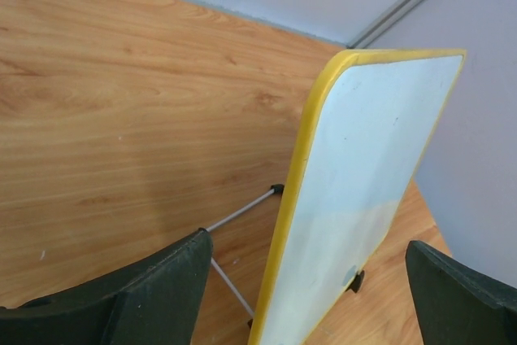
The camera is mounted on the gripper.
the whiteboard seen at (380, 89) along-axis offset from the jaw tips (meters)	0.087
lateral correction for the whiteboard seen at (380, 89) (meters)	right 0.038
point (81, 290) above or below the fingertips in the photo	below
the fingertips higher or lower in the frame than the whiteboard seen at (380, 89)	lower
